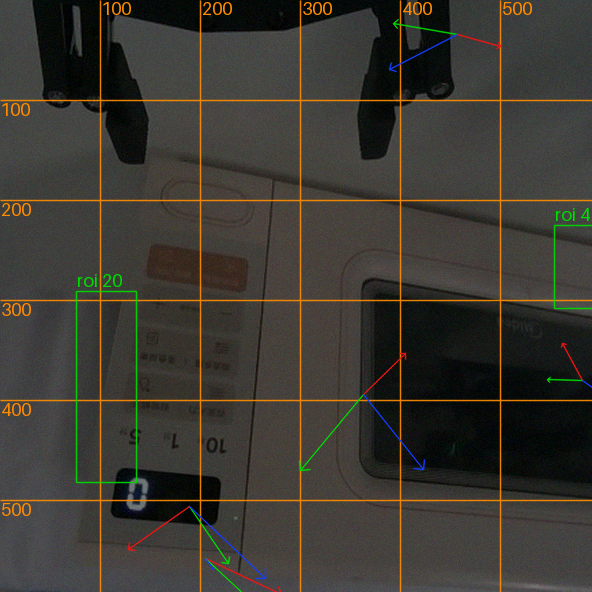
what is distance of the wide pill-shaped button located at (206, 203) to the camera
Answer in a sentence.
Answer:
The depth is 13.3 inches.
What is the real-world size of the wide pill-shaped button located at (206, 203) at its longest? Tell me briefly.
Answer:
Roughly 2.3 inches.
